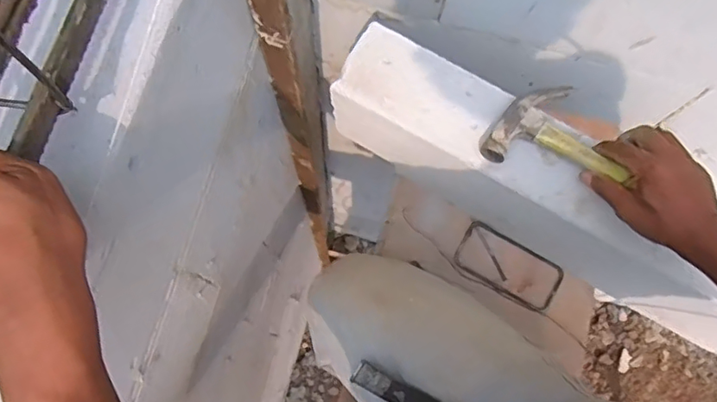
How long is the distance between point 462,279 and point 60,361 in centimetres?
58.0

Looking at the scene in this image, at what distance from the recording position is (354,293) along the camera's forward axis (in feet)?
1.866

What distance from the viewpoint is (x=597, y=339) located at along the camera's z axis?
2.385 metres

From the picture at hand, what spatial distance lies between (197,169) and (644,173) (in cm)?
43.3

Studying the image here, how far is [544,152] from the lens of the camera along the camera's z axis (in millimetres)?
604

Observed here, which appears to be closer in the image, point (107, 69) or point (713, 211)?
point (107, 69)

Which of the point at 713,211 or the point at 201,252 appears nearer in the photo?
the point at 713,211

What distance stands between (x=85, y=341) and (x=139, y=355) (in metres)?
0.293

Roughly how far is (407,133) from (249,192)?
27.0 cm

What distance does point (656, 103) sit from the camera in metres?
0.868

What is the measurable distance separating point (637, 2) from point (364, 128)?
1.185 feet

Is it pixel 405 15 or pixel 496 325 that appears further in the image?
pixel 405 15

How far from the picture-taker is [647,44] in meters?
0.741

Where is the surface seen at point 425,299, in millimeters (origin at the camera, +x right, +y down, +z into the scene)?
(69, 102, 564)

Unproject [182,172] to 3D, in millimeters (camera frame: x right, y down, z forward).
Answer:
(-163, -26, 508)

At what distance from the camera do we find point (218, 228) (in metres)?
0.668

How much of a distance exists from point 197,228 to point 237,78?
0.168 m

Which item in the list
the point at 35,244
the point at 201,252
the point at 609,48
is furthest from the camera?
the point at 609,48

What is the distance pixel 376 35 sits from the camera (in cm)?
63.2

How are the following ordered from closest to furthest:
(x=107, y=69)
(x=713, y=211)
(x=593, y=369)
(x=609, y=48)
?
(x=107, y=69)
(x=713, y=211)
(x=609, y=48)
(x=593, y=369)

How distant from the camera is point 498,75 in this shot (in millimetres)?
889

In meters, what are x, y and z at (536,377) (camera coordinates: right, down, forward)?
(0.166, 0.165, 0.511)

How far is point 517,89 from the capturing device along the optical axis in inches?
35.62
